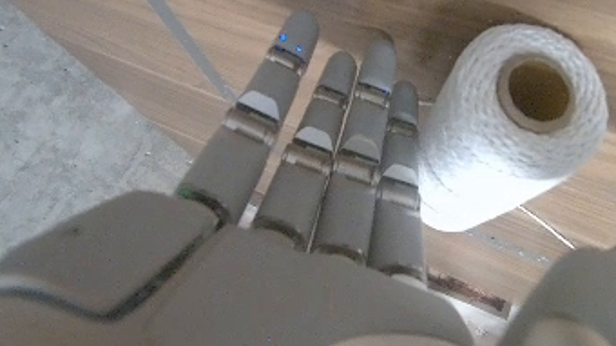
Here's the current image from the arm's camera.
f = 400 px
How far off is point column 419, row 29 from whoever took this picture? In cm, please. 15.1cm
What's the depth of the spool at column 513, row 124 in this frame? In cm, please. 10.8cm
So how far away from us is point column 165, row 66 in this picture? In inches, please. 13.5in
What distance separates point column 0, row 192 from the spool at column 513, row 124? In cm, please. 50.1cm
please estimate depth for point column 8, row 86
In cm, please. 42.2cm
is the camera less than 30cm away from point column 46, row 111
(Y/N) N
